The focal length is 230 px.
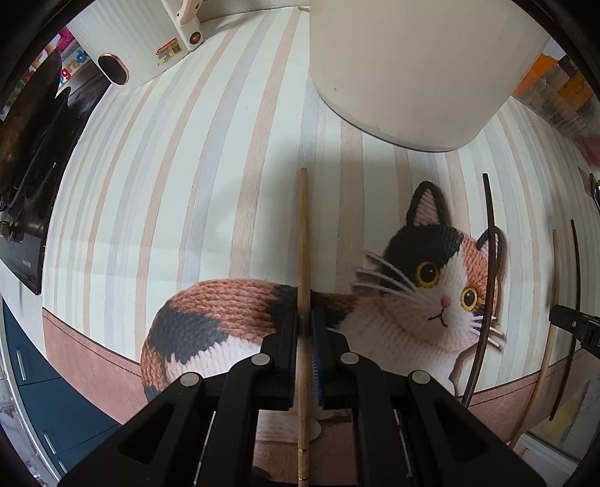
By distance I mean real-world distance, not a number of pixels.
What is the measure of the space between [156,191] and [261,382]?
159mm

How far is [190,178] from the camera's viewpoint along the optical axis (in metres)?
0.150

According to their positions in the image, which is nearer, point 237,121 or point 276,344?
point 276,344

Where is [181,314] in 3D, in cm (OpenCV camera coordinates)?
(-8.0, 4.1, 13.4)

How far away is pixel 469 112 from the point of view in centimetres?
9.8

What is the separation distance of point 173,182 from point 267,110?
3.66 inches

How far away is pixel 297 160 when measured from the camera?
0.480 ft

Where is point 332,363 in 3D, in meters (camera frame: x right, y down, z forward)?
(0.011, 0.041, 0.076)

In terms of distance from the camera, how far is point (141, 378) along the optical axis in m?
0.128

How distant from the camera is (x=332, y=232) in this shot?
137 millimetres

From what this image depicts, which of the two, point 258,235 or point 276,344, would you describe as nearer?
point 276,344

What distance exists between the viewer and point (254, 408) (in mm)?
56

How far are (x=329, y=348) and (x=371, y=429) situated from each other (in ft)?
0.143

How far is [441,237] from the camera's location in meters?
0.132

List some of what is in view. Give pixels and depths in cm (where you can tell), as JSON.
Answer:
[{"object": "striped placemat", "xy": [188, 187], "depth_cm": 14.8}, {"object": "light bamboo chopstick", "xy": [303, 244], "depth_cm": 13.4}, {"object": "dark chopstick", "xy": [491, 262], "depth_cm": 12.6}, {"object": "cream round container", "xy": [413, 67]}, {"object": "white appliance", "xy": [131, 49]}]

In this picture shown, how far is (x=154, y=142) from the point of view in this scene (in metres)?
0.159

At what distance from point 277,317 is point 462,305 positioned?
0.122m

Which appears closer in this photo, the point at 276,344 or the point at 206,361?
the point at 276,344
